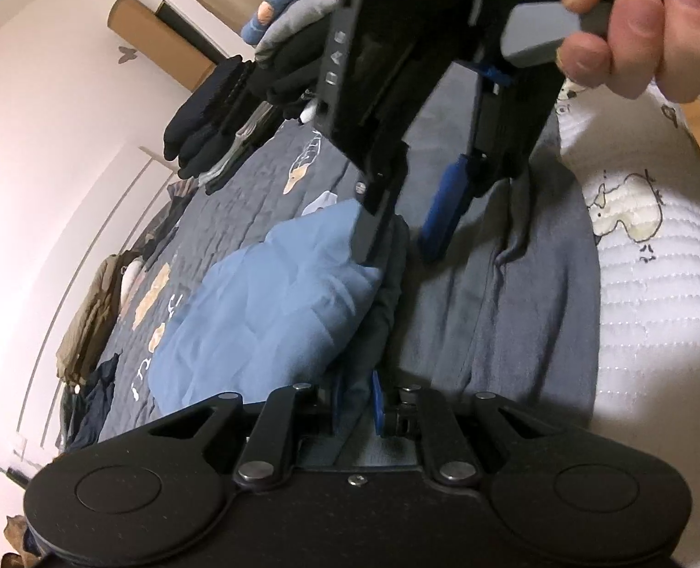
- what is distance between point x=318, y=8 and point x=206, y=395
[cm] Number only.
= 48.1
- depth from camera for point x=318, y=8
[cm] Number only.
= 35.7
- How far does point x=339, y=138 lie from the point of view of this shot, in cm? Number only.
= 10.7
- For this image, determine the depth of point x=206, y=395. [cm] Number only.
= 19.4
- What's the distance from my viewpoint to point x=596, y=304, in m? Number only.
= 0.122
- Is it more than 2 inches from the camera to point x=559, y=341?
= Yes
